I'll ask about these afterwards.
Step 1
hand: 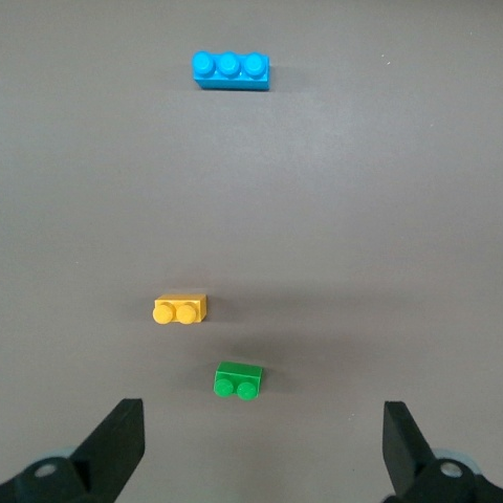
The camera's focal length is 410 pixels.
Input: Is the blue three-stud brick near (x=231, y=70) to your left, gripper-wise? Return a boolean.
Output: True
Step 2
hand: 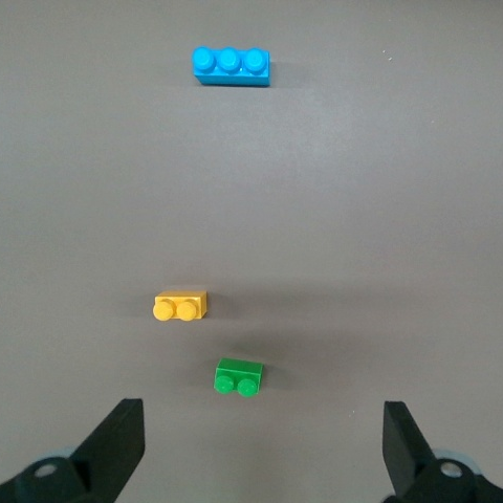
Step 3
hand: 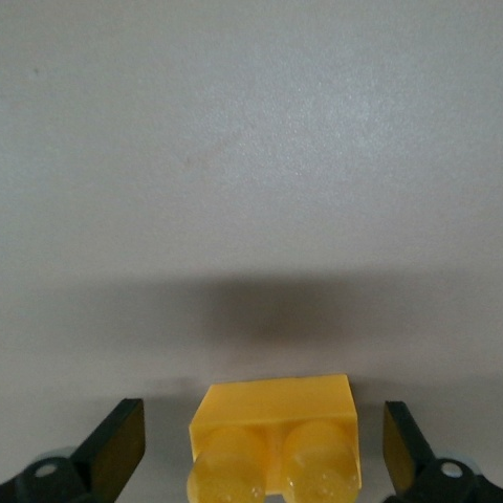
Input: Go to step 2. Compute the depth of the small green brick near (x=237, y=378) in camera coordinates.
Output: 55.2 centimeters
